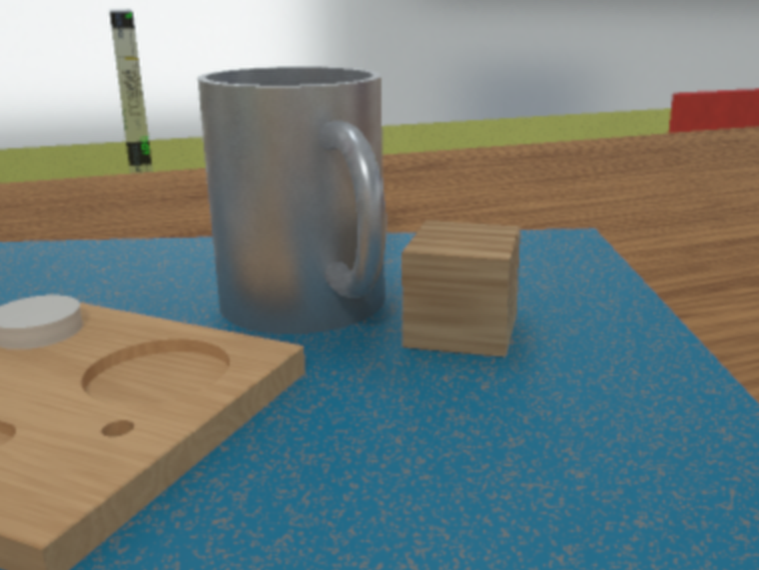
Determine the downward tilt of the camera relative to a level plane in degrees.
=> about 22°
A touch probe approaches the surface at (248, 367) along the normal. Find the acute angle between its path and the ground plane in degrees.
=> about 90°
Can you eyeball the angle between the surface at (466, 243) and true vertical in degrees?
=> about 90°
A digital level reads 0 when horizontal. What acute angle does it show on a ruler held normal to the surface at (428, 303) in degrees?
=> about 0°
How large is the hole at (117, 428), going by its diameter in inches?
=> about 0.3 in
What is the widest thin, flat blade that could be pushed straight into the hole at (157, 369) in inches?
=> about 1.8 in
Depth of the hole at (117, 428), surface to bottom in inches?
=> about 0.2 in
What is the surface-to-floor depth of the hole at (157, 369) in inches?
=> about 0.2 in
